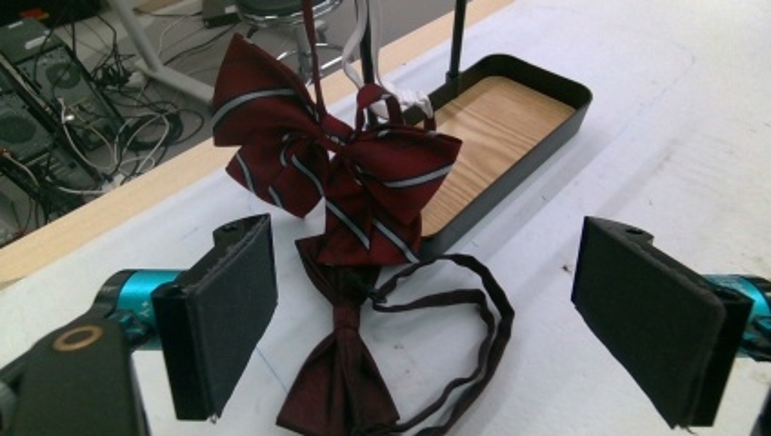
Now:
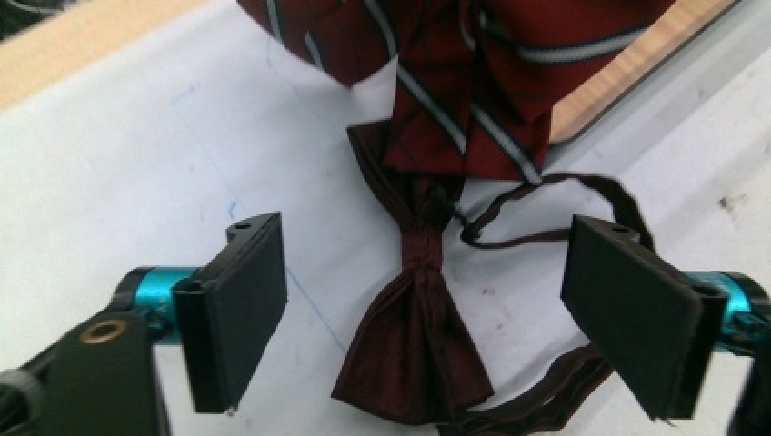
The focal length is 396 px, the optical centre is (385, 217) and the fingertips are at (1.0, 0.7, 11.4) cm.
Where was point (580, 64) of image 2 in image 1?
[423, 186]
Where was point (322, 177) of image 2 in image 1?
[282, 277]
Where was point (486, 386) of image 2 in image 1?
[393, 412]
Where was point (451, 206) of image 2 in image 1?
[364, 285]
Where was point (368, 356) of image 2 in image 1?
[303, 393]
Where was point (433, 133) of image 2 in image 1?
[349, 238]
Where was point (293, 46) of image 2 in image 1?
[262, 195]
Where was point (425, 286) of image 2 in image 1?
[344, 339]
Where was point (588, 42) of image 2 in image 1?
[421, 174]
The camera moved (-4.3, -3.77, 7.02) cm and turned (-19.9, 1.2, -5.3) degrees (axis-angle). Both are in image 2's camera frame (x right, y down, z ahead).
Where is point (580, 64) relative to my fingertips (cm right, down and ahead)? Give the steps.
Same point in image 1: (423, 186)
Lens distortion: small
With the camera's turn undone = (423, 186) rotated by (19.9, -1.2, 5.3) degrees = (427, 42)
Parallax in x = 427 - 580 = -153 px
Pixels from centre = 427 - 385 = 42 px
Depth = (focal length * move right - pixels from centre * move ahead) / parallax = (396 * (-4.3) - 42 * 7.02) / (-153) = (-1702.8 - 294.84) / (-153) = -1997.64 / (-153) = 13.1 cm
Right of the camera = (x - centre x) * depth / focal length = (580 - 385) * 13.1 / 396 = 6.5 cm
Down from the camera = (y - centre y) * depth / focal length = (64 - 217) * 13.1 / 396 = -5.1 cm
From the fingertips = (right, down, depth) - fingertips = (6.5, -5.1, 13.1) - (1.0, 0.7, 11.4) = (5.5, -5.8, 1.7) cm
Is that point where the fingertips would close? no
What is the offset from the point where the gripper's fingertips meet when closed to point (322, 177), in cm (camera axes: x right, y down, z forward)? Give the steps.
Same point in image 1: (282, 277)
Lens distortion: small
With the camera's turn undone = (282, 277) rotated by (19.9, -1.2, 5.3) degrees = (273, 128)
Parallax in x = 273 - 322 = -49 px
Pixels from centre = 273 - 385 = -112 px
Depth = (focal length * move right - pixels from centre * move ahead) / parallax = (396 * (-4.3) - (-112) * 7.02) / (-49) = (-1702.8 - (-786.24)) / (-49) = -916.56 / (-49) = 18.7 cm
Right of the camera = (x - centre x) * depth / focal length = (322 - 385) * 18.7 / 396 = -3.0 cm
Down from the camera = (y - centre y) * depth / focal length = (177 - 217) * 18.7 / 396 = -1.9 cm
From the fingertips = (right, down, depth) - fingertips = (-3.0, -1.9, 18.7) - (1.0, 0.7, 11.4) = (-4.0, -2.6, 7.3) cm
Is that point where the fingertips would close? no
